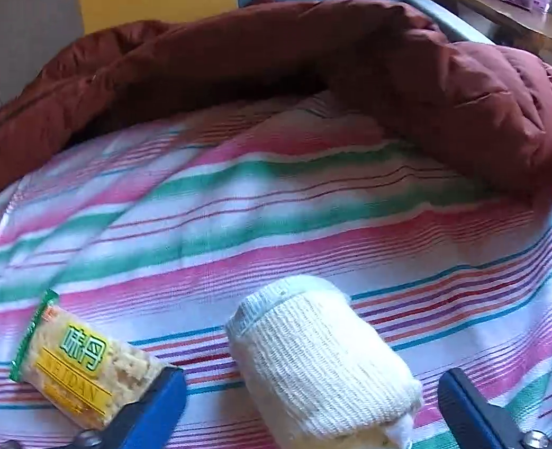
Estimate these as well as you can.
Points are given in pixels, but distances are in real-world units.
Determine the distance from the point at (62, 261) to the point at (526, 107).

31.1 cm

Locate the cracker packet and estimate the distance from the camera (cm). It may not be in the frame, in which case answer "absent".

(80, 371), 12.4 cm

Give a pixel on a white rolled sock, and its distance along the optical axis in cm. It may not be in the frame, in which case answer "absent".

(324, 366), 9.8 cm

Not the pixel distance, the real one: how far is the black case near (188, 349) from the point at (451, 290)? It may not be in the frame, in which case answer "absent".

absent

what depth is the striped cloth near (260, 234) at
It may not be in the frame, in which case answer "absent".

18.3 cm

